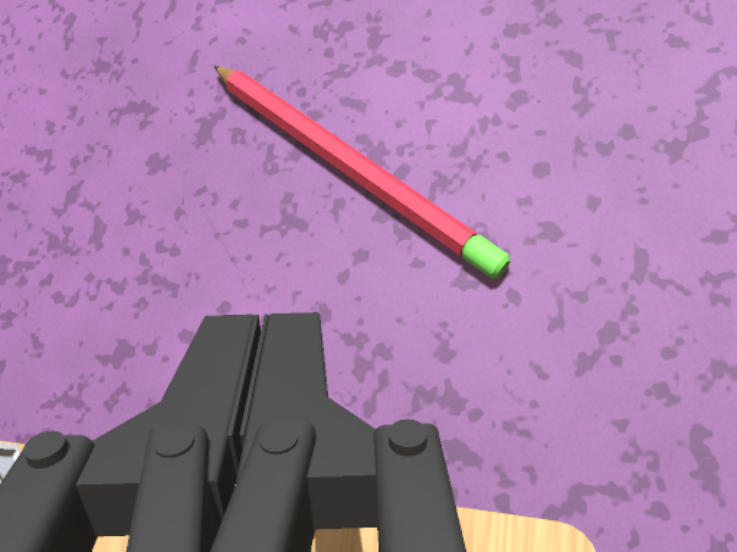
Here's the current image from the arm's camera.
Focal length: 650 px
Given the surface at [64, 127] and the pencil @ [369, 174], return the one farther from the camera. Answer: surface at [64, 127]
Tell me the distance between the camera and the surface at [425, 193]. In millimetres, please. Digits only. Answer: 171
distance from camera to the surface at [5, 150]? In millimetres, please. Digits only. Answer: 209
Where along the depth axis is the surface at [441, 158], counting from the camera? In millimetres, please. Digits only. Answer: 173
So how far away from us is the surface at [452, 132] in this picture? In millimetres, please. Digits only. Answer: 174
